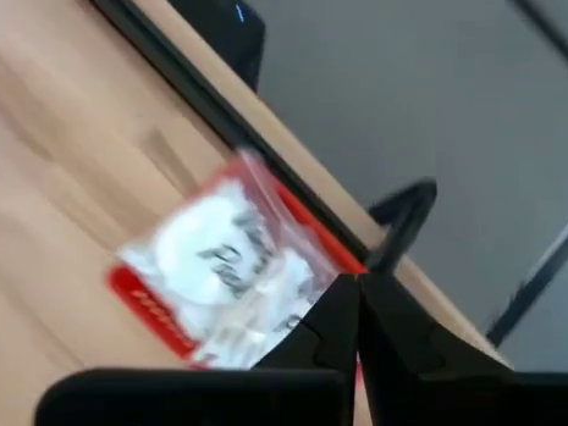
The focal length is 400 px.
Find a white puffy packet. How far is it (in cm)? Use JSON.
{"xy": [233, 264], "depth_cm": 23.4}
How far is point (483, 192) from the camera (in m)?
1.307
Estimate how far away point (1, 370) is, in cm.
25.8
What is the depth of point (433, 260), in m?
1.253
